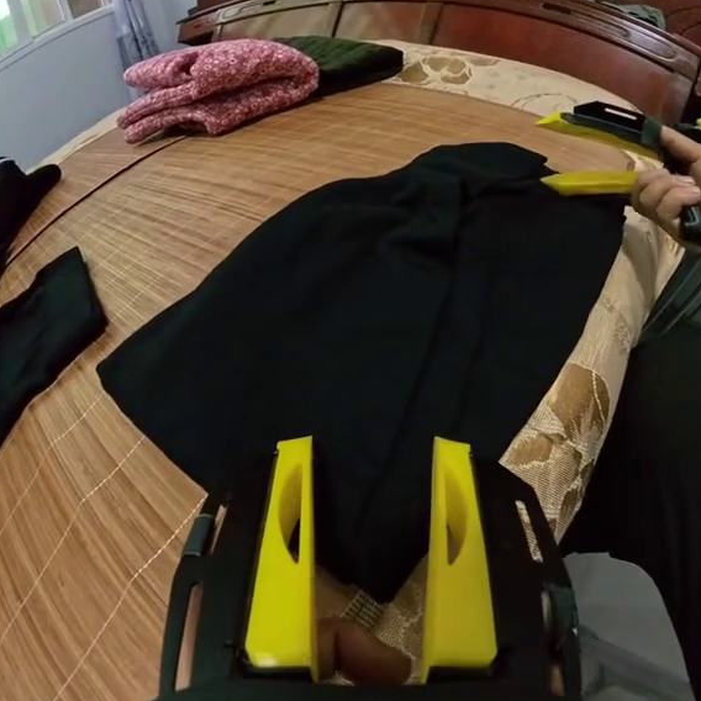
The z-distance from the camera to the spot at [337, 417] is 21.6 cm.
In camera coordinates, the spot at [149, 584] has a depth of 17.0 cm.
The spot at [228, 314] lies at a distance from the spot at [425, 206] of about 21.0 cm.
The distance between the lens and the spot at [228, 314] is 25.9 cm.
